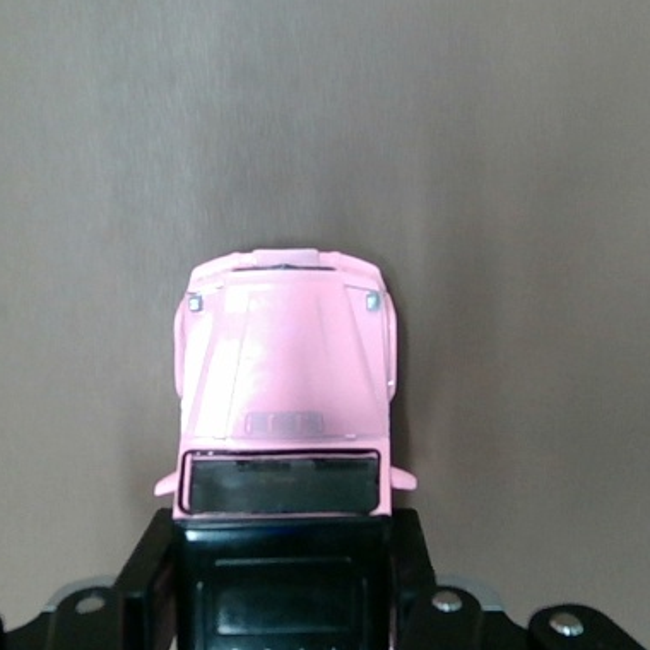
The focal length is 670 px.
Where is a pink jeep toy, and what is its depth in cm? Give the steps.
Pixel: (284, 334)
Edge pixels: (281, 250), (286, 513)
Size in pixels = √((286 - 281)² + (513 - 250)²) = 263 px
Physical size ≈ 5.7 cm
Depth = focal length · physical size / size in pixels = 670 · 5.7 / 263 = 14.5 cm
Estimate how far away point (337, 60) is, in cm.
16.4
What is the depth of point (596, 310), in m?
0.169
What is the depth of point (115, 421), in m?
0.174
